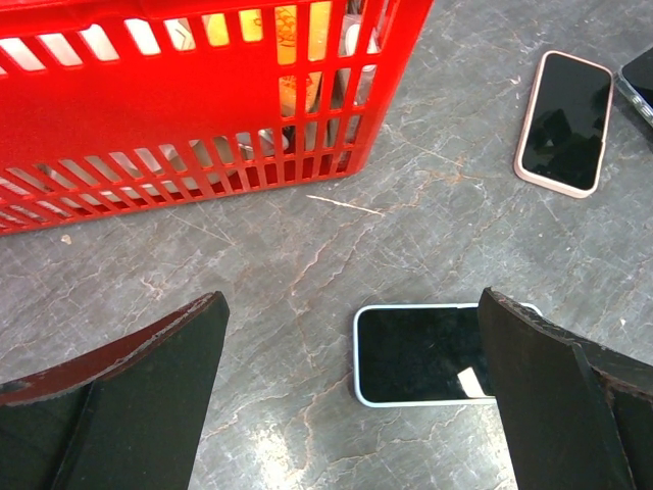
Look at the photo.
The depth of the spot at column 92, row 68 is 20 cm.
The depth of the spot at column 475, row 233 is 38 cm.
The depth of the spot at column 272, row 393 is 33 cm.
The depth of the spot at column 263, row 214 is 38 cm.
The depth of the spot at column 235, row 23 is 19 cm.
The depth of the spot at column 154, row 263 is 37 cm.
